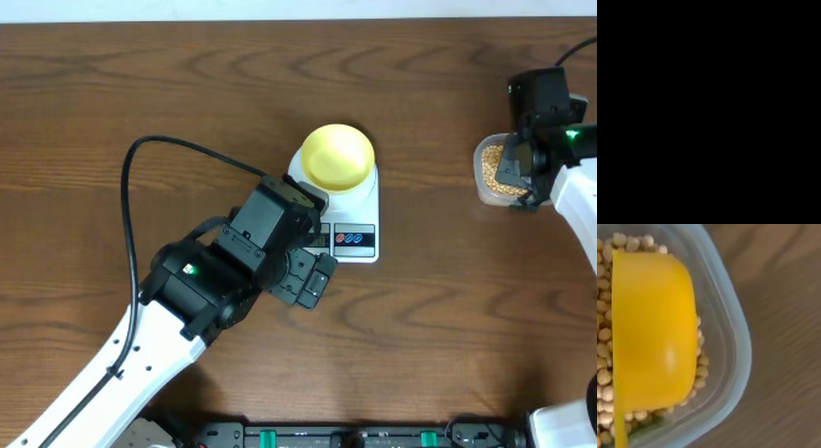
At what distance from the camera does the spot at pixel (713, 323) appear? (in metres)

0.200 m

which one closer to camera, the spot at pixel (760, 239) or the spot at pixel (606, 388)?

the spot at pixel (606, 388)

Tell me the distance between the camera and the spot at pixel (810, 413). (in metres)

0.294 m

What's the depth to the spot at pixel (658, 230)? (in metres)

0.193 m

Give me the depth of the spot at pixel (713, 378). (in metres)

0.199 m

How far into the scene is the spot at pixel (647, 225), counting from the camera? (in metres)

0.190 m

